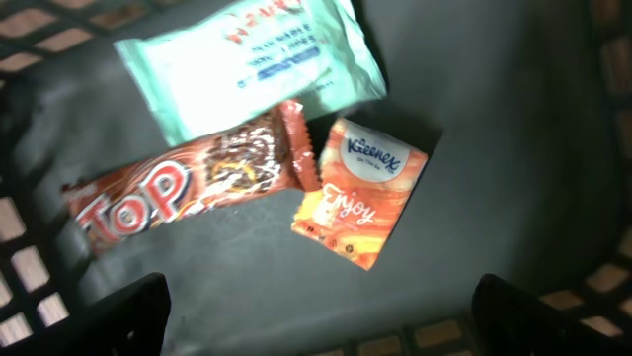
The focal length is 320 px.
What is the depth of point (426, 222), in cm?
19.9
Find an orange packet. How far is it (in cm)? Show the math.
Location: (371, 166)
Edges: (327, 248), (384, 134)
Size in pixels = sqrt((384 - 327)^2 + (248 - 134)^2) = 127 px
Physical size ≈ 7.0 cm
Depth = focal length * physical size / size in pixels = 320 * 7.0 / 127 = 17.6 cm
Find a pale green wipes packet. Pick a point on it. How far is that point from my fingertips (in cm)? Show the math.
Where the fingertips would meet: pixel (315, 291), depth ≈ 9.5 cm
Pale green wipes packet: pixel (273, 50), depth ≈ 17.0 cm
Forward = object depth - fingertip depth = 17.0 - 9.5 = 7.5 cm
Right of the fingertips ≈ -2.3 cm
Down from the fingertips ≈ -10.1 cm
Distance = sqrt(forward^2 + right^2 + down^2) = sqrt(7.5^2 + (-2.3)^2 + (-10.1)^2) = 12.8 cm
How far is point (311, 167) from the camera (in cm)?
17.2
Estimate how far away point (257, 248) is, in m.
0.216
